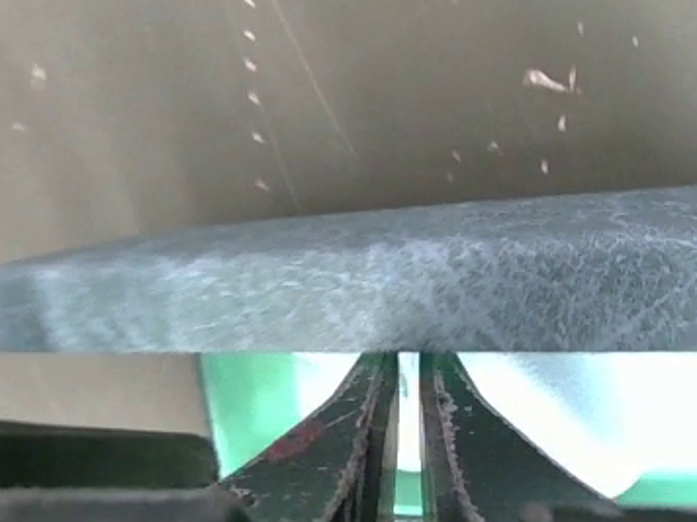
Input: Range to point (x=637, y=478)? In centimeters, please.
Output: 19.0 cm.
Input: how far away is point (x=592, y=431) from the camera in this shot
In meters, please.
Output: 0.193 m.
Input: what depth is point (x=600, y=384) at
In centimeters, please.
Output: 19.0 cm.
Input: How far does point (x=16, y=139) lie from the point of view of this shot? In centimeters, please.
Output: 26.1 cm.
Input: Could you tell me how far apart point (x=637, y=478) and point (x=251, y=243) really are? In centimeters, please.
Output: 11.8 cm.
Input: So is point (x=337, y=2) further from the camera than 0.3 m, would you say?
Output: No.
